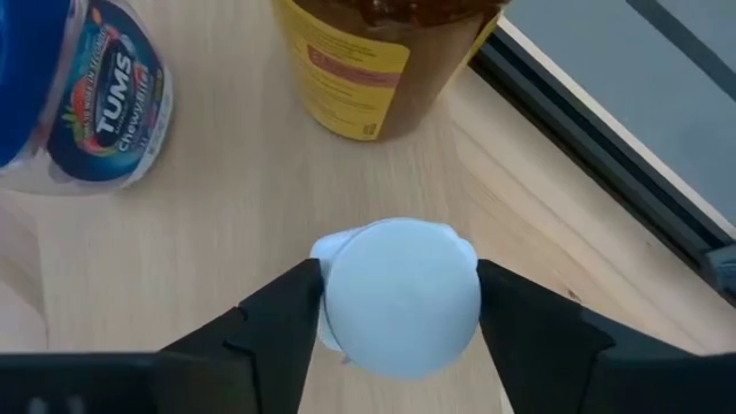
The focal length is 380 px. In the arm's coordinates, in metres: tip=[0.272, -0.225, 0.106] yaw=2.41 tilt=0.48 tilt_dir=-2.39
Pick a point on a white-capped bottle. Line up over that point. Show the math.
White-capped bottle: pixel (399, 294)
Going straight down, the gripper lands at: (400, 273)
Error right in the image ≈ -0.002 m
Error up in the image ≈ -0.005 m
Image right, in the arm's axes = (cos(yaw), sin(yaw)) = (cos(2.41), sin(2.41)) = (-0.744, 0.668)
Image up, in the arm's axes = (-sin(yaw), cos(yaw)) = (-0.668, -0.744)
Move = error right · image right + error up · image up = -0.002 · (-0.744, 0.668) + (-0.005) · (-0.668, -0.744) = (0.005, 0.002) m
Goal = tip + move = (0.272, -0.225) + (0.005, 0.002) = (0.277, -0.223) m
Length of the move = √(0.005² + 0.002²) = 0.005 m
Lined up before the move (within 0.02 m)? 0.005 < 0.02, so yes
